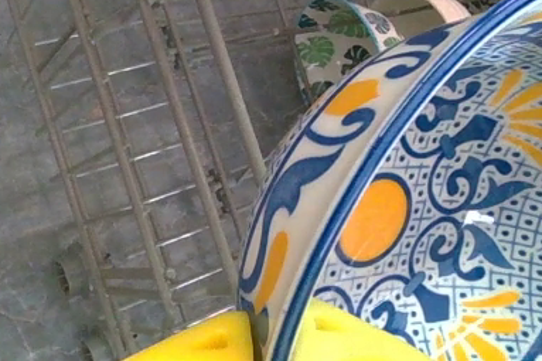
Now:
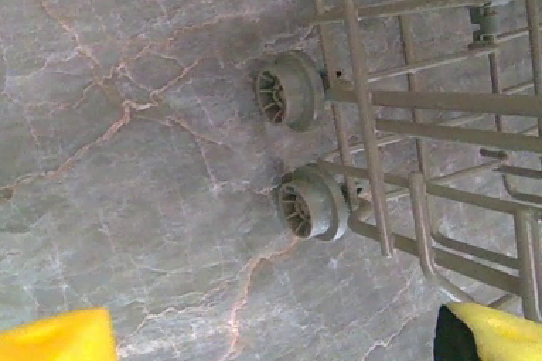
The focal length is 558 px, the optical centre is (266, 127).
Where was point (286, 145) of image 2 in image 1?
[88, 313]
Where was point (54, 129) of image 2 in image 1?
out of view
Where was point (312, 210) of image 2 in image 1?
[99, 359]
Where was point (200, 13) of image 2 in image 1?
[10, 230]
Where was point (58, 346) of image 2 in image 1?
on the gripper
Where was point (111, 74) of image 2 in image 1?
out of view
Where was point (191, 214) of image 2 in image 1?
out of view
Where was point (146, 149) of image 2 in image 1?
out of view
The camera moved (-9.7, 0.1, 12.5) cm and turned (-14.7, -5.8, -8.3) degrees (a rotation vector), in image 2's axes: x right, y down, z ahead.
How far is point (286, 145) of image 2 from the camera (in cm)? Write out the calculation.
Same point in image 1: (88, 313)
Lens distortion: small
Without the rotation = (88, 313) rotated by (14.7, 5.8, 8.3) degrees = (142, 140)
Shift in x = 142 − 286 = -144 px
Pixels from centre = 142 − 266 = -124 px
Depth = (focal length × move right − pixels from centre × move ahead) ÷ shift = (558 × (-9.7) − (-124) × 12.5) ÷ (-144) = (-5412.6 − (-1550)) ÷ (-144) = -3862.6 ÷ (-144) = 26.8 cm
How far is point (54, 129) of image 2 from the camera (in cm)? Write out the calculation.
Same point in image 1: out of view, so can't triangulate
Depth ≈ 21.5 cm
